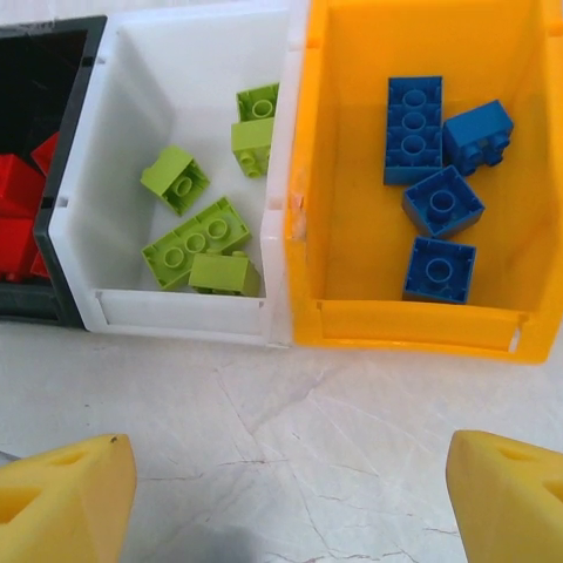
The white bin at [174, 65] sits 29cm from the camera.
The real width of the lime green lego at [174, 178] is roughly 4cm.
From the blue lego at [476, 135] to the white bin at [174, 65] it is 19cm.
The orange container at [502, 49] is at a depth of 25cm.
